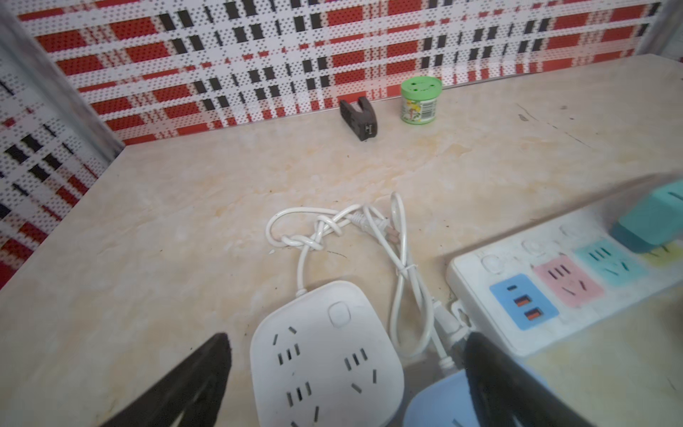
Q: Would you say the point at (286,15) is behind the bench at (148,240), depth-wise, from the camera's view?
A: Yes.
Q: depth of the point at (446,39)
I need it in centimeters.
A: ~50.6 cm.
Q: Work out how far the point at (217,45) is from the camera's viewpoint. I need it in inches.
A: ~17.5 in.
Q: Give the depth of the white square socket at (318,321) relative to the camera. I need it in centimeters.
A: ~18.7 cm.
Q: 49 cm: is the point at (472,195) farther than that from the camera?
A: No.
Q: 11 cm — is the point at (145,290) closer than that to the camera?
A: No.
